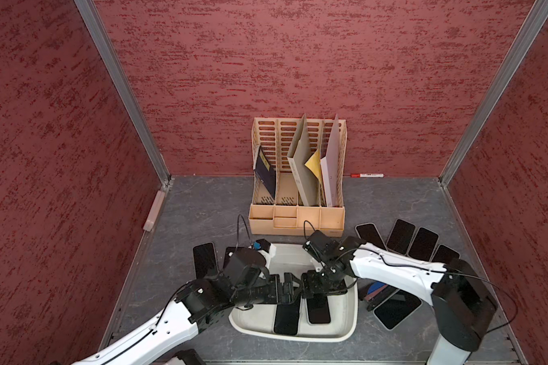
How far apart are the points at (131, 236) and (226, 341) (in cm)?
50.6
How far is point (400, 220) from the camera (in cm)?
109.6
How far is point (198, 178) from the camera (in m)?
1.228
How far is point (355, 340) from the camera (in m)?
0.833
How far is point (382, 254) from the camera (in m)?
0.581
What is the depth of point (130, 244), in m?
1.016
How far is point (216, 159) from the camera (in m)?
1.206
